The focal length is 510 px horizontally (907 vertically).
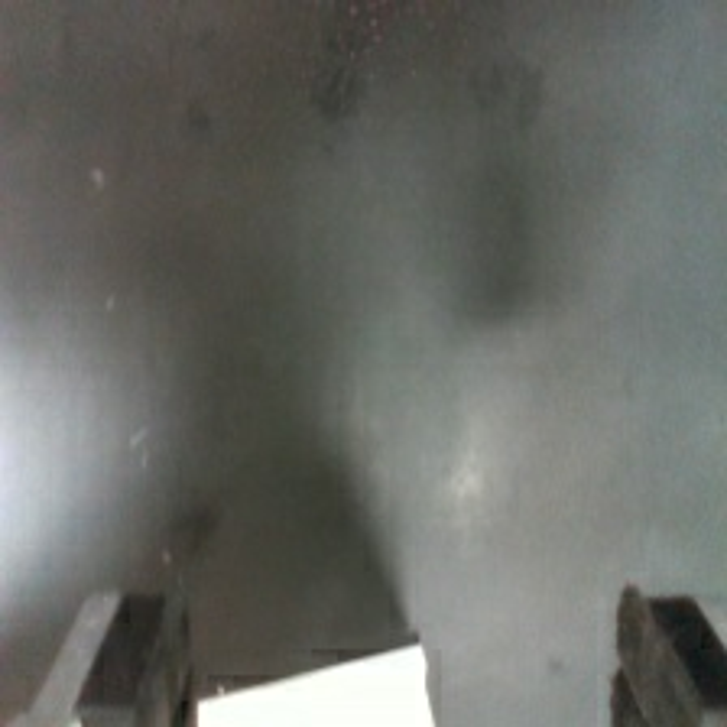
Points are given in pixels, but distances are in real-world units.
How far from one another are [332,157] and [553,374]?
5.5cm

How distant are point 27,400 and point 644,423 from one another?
128mm

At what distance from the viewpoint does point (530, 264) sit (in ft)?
0.341

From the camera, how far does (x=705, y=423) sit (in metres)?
0.124

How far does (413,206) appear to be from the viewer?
96 millimetres

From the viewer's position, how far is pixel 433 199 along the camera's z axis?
0.097 metres

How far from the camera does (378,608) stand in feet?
0.384

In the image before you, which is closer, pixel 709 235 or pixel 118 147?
pixel 118 147

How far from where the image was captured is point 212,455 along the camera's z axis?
0.100 metres

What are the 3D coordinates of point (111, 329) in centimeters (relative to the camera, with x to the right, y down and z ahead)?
(-4.5, -0.3, 9.1)

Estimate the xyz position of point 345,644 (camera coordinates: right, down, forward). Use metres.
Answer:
(-0.005, 0.037, 0.117)

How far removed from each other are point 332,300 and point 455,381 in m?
0.028

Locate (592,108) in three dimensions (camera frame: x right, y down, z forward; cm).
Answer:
(4.3, -2.7, 9.9)

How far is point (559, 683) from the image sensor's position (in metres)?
0.135

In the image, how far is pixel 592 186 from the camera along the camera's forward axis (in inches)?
4.04

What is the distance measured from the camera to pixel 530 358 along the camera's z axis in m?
0.109

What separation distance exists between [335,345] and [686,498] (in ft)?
0.303

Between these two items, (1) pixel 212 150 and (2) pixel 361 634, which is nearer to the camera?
(1) pixel 212 150

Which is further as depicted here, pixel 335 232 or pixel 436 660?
pixel 436 660

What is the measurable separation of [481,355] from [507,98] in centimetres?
2.9

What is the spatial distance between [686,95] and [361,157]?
0.216 feet
